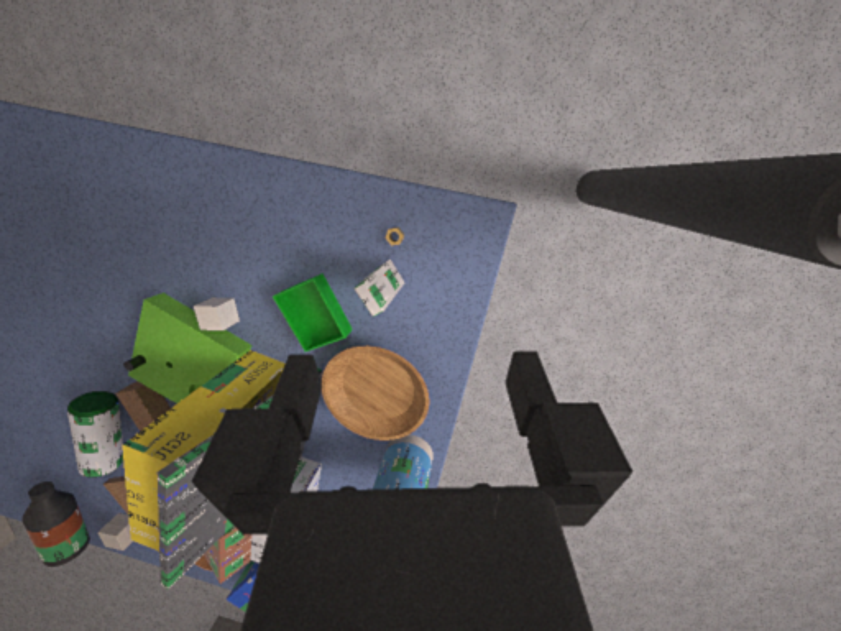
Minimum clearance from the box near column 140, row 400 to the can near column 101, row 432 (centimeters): 3.3
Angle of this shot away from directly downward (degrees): 24
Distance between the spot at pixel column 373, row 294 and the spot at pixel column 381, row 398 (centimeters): 18.3
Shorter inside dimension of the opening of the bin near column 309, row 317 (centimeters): 5.3
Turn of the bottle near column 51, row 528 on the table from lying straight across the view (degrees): 81
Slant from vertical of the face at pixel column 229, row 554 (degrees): 30
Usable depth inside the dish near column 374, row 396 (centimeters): 1.6
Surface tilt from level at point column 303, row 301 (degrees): 1
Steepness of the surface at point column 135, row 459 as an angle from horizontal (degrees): 1
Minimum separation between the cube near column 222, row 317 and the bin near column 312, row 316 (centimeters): 6.9
